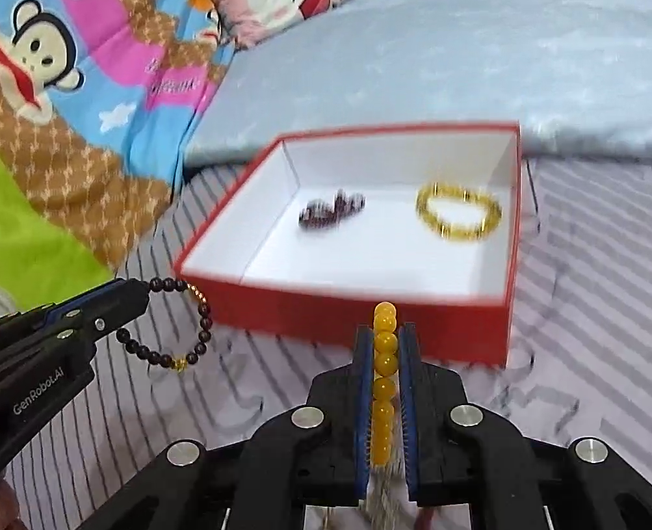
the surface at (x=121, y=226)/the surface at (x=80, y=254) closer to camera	The surface at (x=80, y=254).
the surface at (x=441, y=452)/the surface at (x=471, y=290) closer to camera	The surface at (x=441, y=452).
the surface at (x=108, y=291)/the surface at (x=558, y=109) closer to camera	The surface at (x=108, y=291).
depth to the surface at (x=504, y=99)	36.6 centimetres.
